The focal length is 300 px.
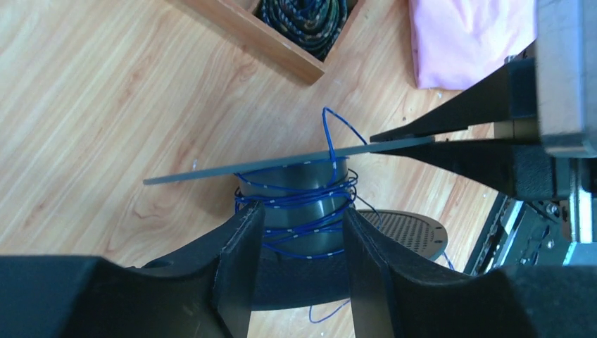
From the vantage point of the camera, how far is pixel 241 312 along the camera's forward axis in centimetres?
10.1

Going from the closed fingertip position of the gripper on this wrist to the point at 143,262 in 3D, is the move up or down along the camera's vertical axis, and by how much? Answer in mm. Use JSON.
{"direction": "down", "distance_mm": 68}

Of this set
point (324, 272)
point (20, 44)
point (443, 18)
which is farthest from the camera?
point (443, 18)

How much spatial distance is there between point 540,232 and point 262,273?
1.445 feet

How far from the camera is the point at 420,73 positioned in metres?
0.361

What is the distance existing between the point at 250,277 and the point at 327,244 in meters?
0.085

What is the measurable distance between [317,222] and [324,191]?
0.067 feet

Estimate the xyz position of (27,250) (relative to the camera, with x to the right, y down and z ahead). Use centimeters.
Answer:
(-24.2, 6.8, 26.3)

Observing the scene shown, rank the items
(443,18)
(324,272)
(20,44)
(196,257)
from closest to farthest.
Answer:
(196,257), (324,272), (20,44), (443,18)

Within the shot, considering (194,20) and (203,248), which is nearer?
(203,248)

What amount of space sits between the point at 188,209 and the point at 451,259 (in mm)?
326

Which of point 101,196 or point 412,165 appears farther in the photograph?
point 412,165

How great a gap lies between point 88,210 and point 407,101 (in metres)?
0.362

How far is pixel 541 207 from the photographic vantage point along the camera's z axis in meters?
0.422

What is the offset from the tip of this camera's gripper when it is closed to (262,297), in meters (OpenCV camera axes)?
(-0.021, 0.046, 0.008)

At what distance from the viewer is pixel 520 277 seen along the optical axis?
0.110ft

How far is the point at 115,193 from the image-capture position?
0.284 meters

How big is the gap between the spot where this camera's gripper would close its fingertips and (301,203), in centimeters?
4.2

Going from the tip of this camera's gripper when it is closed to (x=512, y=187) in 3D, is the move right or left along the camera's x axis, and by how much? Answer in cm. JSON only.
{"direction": "right", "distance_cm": 8.2}

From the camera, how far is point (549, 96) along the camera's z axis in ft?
0.230

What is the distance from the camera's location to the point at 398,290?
61mm

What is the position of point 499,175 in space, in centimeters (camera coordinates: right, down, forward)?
(8.2, 0.1, 12.6)

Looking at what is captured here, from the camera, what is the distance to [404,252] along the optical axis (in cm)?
8.9

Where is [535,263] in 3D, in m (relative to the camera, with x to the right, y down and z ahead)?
(0.325, 0.129, 0.422)

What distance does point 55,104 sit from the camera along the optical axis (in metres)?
0.272

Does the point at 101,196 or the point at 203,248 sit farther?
the point at 101,196

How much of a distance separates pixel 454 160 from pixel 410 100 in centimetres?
24.1
